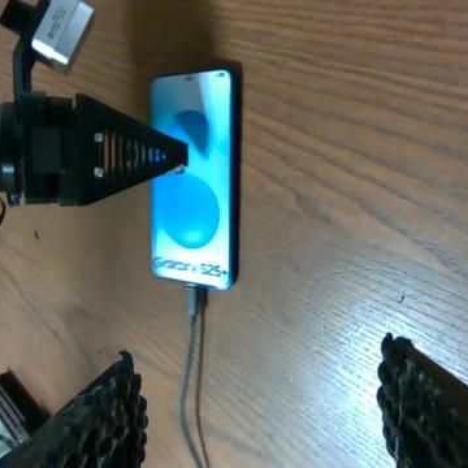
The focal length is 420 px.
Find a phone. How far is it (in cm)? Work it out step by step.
Location: (194, 98)
Edges: (195, 72), (195, 284)
Span in pixels = 284 - 72 = 212 px
True span ≈ 15.7 cm
Depth = focal length × true span / span in pixels = 420 × 15.7 / 212 = 31.1 cm
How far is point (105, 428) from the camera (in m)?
0.072
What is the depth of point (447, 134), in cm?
21.2
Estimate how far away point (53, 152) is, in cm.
24.1
